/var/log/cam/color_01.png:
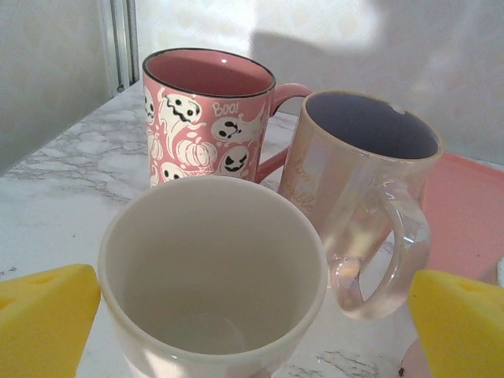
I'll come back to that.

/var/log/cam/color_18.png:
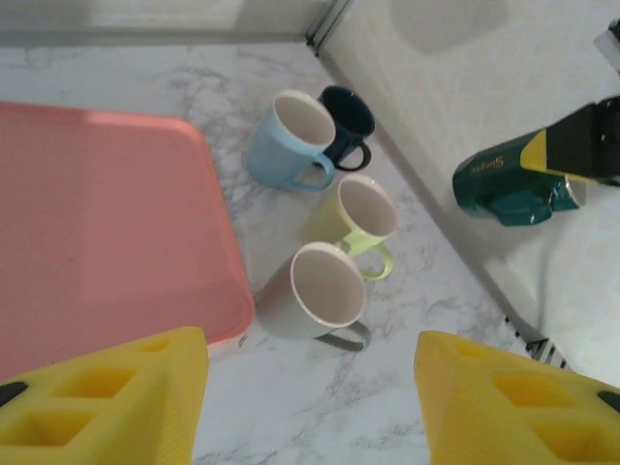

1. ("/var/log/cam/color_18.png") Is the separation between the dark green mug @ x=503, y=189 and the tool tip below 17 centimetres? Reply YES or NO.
NO
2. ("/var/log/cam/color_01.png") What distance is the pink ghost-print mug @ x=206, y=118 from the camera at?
18.1 centimetres
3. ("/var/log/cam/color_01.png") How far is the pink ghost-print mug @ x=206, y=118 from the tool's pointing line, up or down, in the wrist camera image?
up: 1.9 centimetres
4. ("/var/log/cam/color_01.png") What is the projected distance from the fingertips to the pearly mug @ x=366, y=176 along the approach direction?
7.5 centimetres
